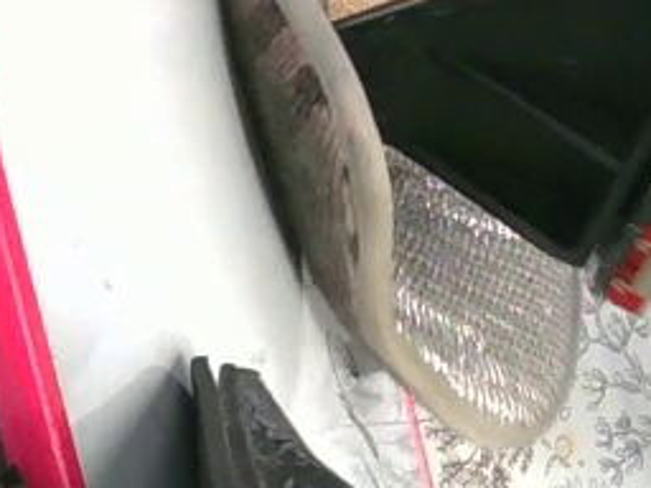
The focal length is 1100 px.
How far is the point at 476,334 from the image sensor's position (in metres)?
0.274

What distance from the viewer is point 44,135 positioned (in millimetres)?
114

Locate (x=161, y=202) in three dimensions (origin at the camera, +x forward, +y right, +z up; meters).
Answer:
(0.154, -0.024, 0.006)

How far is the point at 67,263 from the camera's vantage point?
11.3 cm

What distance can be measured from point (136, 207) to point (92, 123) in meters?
0.014

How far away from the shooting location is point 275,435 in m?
0.113

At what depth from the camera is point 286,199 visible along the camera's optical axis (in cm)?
23.7

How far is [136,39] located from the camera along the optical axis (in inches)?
6.27

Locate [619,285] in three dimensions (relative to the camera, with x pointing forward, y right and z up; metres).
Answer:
(0.225, 0.056, -0.008)

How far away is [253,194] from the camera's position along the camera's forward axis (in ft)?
0.721

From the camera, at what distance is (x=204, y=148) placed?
18.8 cm

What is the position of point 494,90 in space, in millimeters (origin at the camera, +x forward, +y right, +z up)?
(236, 34, 32)

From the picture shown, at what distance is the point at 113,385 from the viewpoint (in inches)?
4.65
